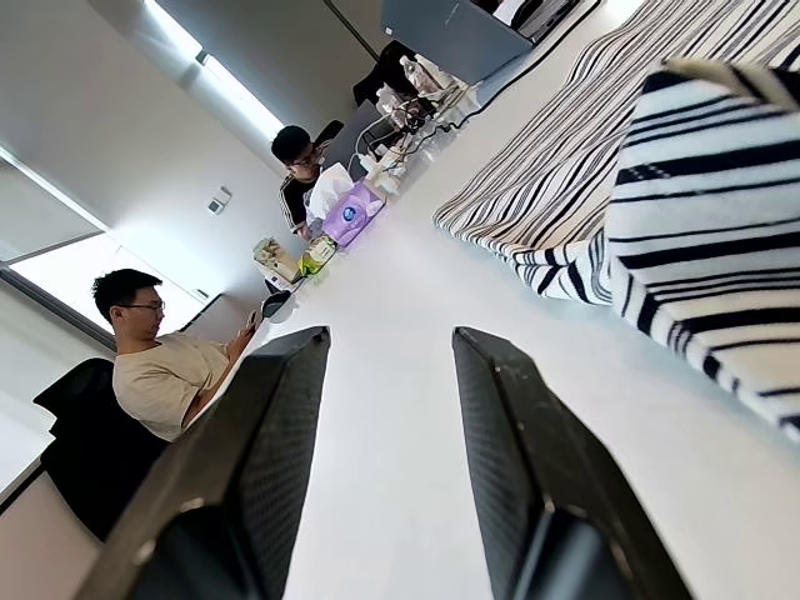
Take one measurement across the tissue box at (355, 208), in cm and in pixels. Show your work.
Real size: about 11.5 cm
Endpoints: (331, 236), (370, 192)
Apparent size = sqrt((370 - 331)^2 + (236 - 192)^2) = 59 px
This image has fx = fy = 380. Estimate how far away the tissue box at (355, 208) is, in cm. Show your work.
Distance = focal length * real size / apparent size = 380 * 11.5 / 59 = 74.1 cm
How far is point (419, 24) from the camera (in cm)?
71.3
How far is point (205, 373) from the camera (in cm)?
139.3
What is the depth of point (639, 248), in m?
0.08
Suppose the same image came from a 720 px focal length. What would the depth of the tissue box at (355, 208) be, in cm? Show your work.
Distance = focal length * real size / apparent size = 720 * 11.5 / 59 = 140.3 cm
